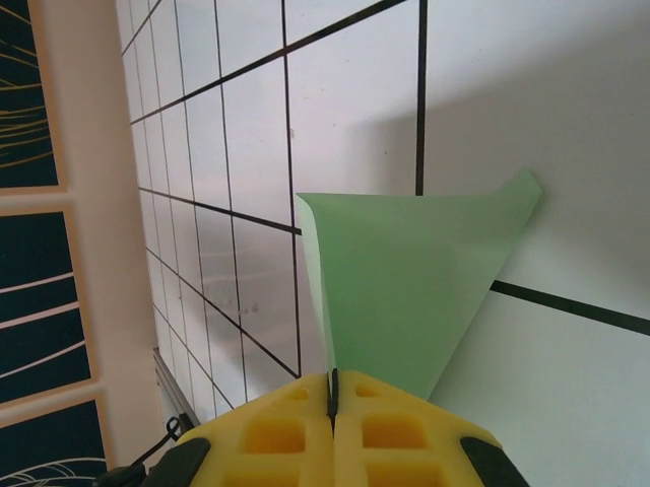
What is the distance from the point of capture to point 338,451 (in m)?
0.059

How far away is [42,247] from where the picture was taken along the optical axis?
2.113 ft

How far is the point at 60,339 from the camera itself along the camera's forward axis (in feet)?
2.234

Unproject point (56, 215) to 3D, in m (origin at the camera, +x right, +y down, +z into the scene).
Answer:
(-0.436, -0.052, 0.646)

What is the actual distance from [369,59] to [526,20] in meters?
0.068

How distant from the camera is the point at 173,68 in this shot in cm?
39.6

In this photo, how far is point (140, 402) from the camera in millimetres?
775

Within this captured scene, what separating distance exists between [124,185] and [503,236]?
0.699 metres

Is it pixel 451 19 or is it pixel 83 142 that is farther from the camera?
pixel 83 142

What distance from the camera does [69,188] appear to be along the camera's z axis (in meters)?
0.649

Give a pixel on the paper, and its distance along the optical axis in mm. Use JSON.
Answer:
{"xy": [406, 275], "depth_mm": 123}

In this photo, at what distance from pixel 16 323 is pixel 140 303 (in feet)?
0.610

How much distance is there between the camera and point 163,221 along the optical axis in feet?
1.761

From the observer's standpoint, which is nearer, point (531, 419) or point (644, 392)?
point (644, 392)

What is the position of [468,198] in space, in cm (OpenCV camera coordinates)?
(4.4, -1.5, 12.4)

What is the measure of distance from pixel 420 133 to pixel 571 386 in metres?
0.097

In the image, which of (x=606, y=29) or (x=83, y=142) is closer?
(x=606, y=29)

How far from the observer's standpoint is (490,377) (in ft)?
0.460
